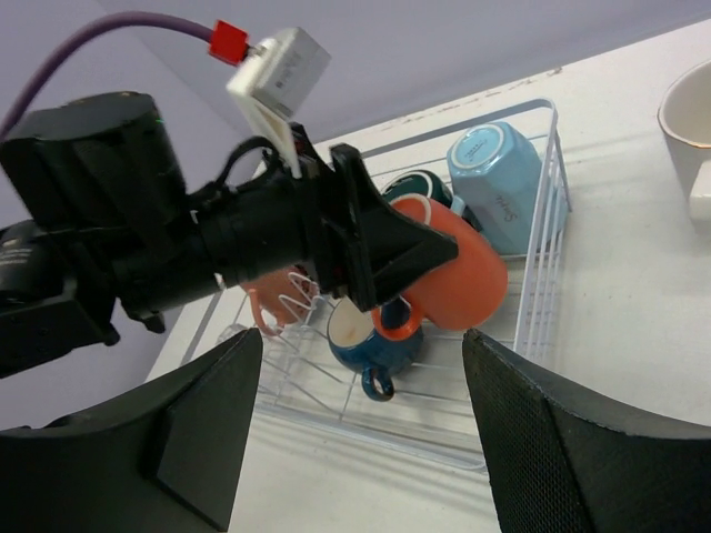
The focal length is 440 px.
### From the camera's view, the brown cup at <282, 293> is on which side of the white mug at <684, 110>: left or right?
left

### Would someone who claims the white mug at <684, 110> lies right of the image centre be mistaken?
no

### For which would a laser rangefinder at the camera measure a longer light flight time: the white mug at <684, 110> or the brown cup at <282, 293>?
the brown cup

